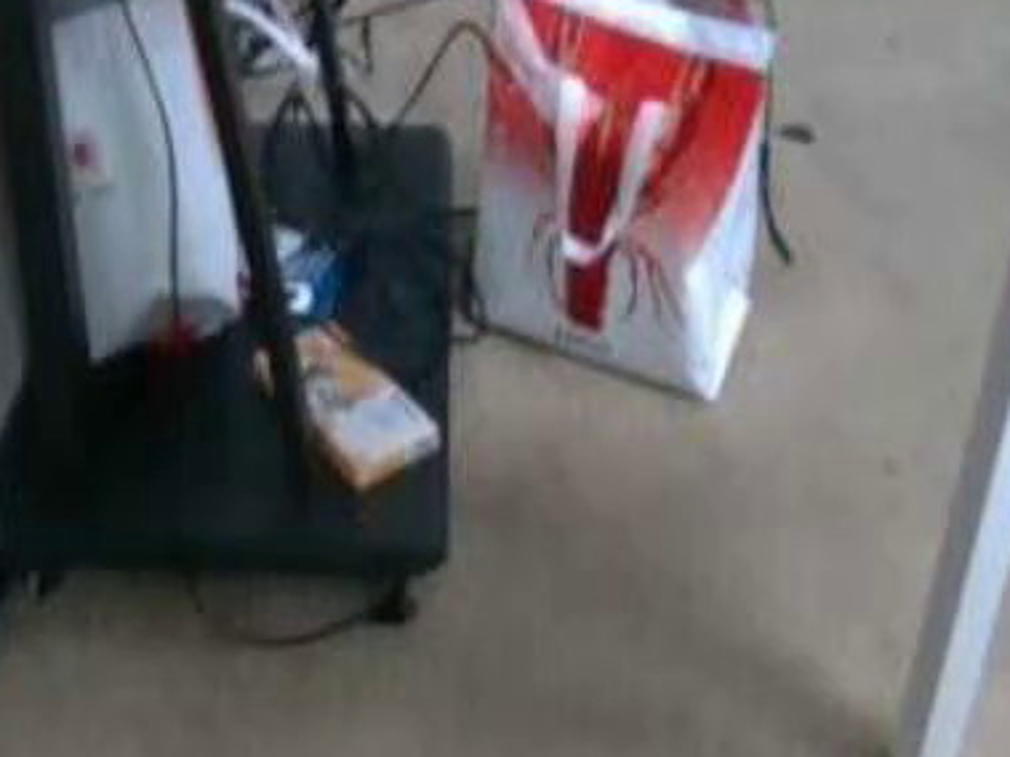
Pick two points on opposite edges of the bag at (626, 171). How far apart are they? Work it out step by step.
True size ≈ 28.1 cm
Edge pixels: (484, 159), (757, 183)
Size in the image = √((757 − 484)² + (183 − 159)²) = 274 px
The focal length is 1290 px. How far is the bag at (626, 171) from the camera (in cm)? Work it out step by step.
Distance = focal length × true size / size in the image = 1290 × 28.1 / 274 = 132.3 cm
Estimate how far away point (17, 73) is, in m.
0.98
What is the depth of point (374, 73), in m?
1.91
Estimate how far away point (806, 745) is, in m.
1.04
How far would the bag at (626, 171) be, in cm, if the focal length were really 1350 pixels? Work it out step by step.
Distance = focal length × true size / size in the image = 1350 × 28.1 / 274 = 138.4 cm
